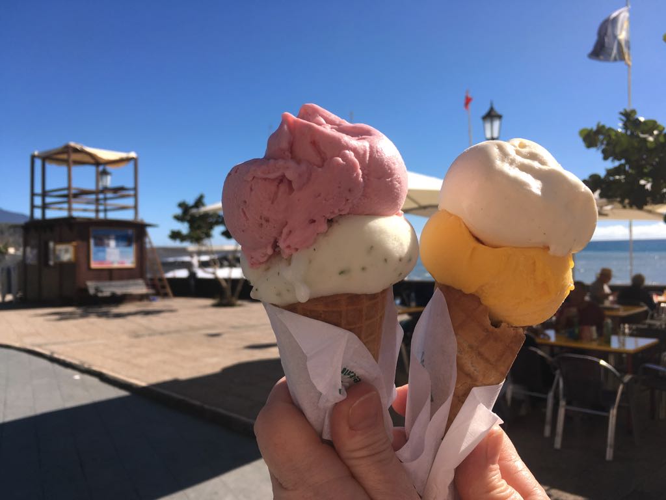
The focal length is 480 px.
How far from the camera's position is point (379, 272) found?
4.70 ft

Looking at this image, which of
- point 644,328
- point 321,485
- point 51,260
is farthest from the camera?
point 51,260

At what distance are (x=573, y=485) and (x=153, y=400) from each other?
17.3 feet

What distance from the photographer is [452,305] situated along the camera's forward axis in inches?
62.2

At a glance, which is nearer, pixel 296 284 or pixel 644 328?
pixel 296 284

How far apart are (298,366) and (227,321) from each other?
41.4ft

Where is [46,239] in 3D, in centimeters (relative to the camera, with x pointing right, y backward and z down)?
(-1117, -1855, -42)

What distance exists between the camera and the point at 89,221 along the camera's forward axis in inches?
691

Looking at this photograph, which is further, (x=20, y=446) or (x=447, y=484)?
(x=20, y=446)

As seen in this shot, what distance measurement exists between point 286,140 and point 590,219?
98 centimetres

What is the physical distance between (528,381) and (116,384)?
594 centimetres

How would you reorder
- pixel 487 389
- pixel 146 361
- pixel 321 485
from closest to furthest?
1. pixel 321 485
2. pixel 487 389
3. pixel 146 361

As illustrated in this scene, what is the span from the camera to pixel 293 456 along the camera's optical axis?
138cm

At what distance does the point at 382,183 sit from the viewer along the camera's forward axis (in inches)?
57.6

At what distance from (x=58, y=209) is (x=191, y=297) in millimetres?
6451

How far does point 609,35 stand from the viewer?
1339cm

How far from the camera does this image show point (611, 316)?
8.48 meters

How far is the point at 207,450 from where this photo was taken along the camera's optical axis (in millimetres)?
5062

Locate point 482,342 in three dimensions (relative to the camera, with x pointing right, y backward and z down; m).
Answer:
(0.49, -1.56, 0.30)

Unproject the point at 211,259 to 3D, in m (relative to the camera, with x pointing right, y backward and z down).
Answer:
(-4.58, -17.97, 0.36)

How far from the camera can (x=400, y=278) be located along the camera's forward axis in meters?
1.52

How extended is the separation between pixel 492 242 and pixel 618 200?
5489 millimetres
